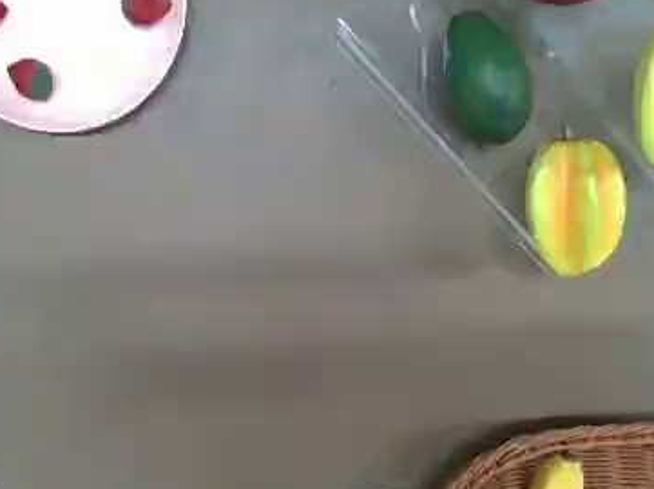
length estimate for the green fruit = 8.9cm
the green fruit measured width = 6.0cm
